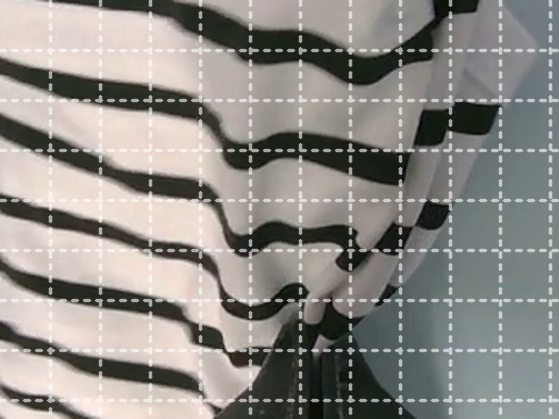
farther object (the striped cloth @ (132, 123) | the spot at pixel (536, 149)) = The striped cloth @ (132, 123).
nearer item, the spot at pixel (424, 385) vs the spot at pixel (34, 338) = The spot at pixel (424, 385).
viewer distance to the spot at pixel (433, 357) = 17.3 cm.
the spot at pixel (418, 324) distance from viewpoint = 17.2 cm.
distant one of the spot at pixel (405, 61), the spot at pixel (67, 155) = The spot at pixel (67, 155).
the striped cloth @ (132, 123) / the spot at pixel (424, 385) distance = 10.5 cm.
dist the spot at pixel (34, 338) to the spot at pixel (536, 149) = 17.1 cm.
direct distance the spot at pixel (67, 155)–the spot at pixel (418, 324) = 11.1 cm.
